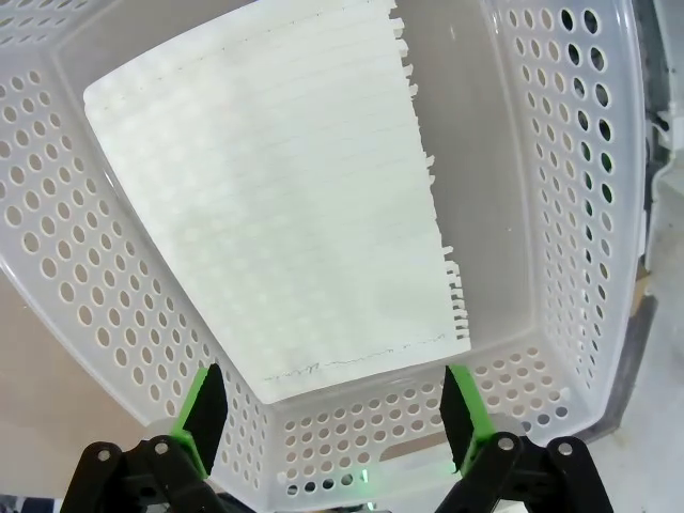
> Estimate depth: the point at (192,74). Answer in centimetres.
Around 13.6 cm.
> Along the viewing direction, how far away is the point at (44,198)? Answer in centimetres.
11.8 cm, roughly.
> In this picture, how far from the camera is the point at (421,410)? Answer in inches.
The depth is 8.8 in.
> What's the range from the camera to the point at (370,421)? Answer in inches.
That's 9.1 in.
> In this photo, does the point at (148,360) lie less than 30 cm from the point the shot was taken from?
yep
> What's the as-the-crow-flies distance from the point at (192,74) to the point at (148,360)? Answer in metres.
They're about 0.124 m apart.
